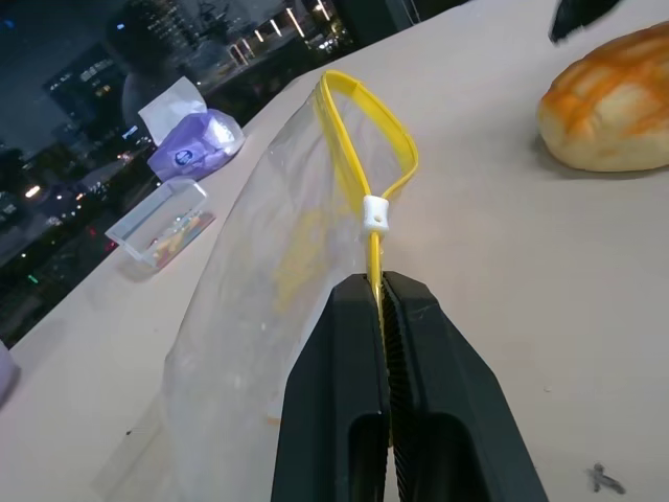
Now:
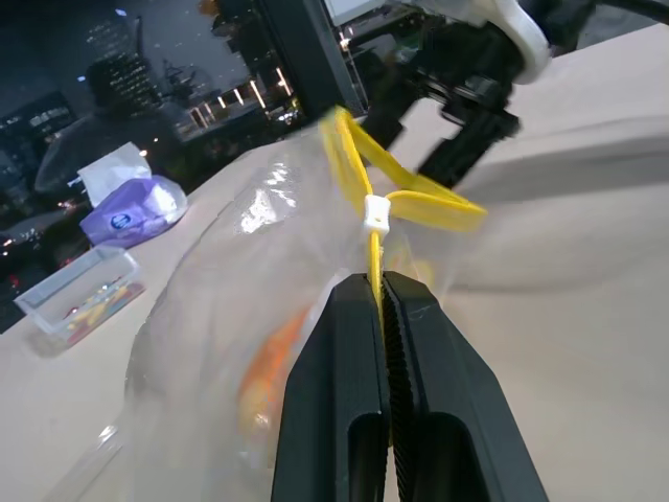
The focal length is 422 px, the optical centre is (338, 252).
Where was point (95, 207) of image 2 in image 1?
[159, 146]
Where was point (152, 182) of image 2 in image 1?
[208, 116]
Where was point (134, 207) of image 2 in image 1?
[194, 142]
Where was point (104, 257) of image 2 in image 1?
[174, 191]
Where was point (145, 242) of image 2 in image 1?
[210, 174]
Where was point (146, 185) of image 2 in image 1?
[203, 119]
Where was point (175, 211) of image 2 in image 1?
[233, 143]
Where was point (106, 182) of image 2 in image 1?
[165, 120]
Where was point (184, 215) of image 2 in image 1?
[242, 147]
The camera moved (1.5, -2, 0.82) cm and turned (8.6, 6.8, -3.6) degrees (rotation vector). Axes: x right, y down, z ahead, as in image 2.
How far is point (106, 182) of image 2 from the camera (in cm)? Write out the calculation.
In image 1: (165, 120)
Lens distortion: small
Corrected for the turn = (165, 120) rotated by (-8.6, -6.8, 3.6) degrees = (118, 169)
Parallax in y = 169 - 182 = -13 px
Pixels from centre = 169 - 252 = -83 px
Depth = (focal length * move down - pixels from centre * move ahead) / parallax = (422 * (-2) - (-83) * 0.82) / (-13) = (-844 - (-68.06)) / (-13) = -775.94 / (-13) = 59.7 cm
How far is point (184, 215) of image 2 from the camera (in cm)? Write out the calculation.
In image 1: (242, 147)
Lens distortion: small
Corrected for the turn = (242, 147) rotated by (-8.6, -6.8, 3.6) degrees = (196, 203)
Parallax in x = 196 - 184 = 12 px
Pixels from centre = 196 - 338 = -142 px
Depth = (focal length * move right - pixels from centre * move ahead) / parallax = (422 * 1.5 - (-142) * 0.82) / 12 = (633 - (-116.44)) / 12 = 749.44 / 12 = 62.5 cm
